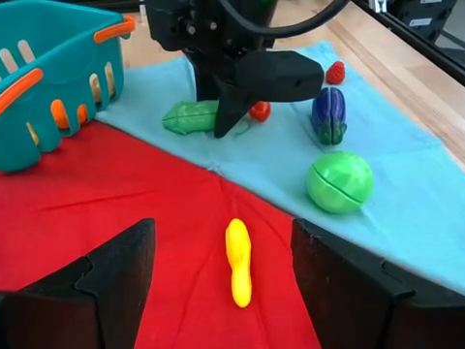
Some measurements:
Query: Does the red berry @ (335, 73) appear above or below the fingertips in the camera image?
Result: above
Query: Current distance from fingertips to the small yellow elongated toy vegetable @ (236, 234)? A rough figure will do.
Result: 5 inches
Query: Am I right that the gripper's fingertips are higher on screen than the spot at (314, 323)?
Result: yes
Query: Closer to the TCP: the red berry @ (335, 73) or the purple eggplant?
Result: the purple eggplant
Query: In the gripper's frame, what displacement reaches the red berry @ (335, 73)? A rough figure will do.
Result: 6 inches to the right, 2 inches up and 12 inches forward
